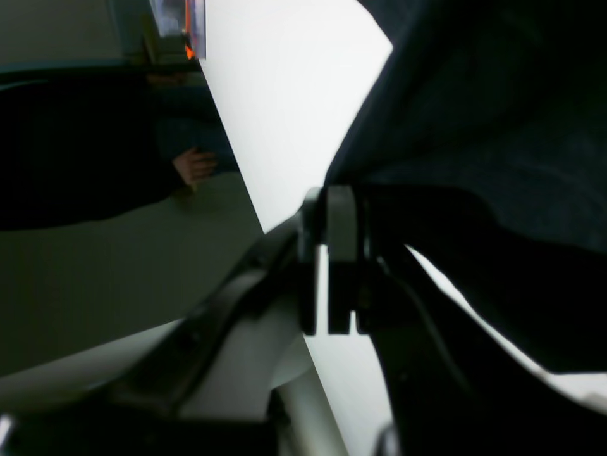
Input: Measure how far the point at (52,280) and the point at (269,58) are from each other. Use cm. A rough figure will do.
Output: 194 centimeters
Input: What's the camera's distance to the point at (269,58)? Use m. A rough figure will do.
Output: 0.38 meters
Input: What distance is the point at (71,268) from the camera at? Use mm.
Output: 1857 millimeters
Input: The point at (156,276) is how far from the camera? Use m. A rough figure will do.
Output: 1.93 meters
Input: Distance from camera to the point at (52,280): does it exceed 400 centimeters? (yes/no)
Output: no
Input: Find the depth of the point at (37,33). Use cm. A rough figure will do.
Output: 217 centimeters
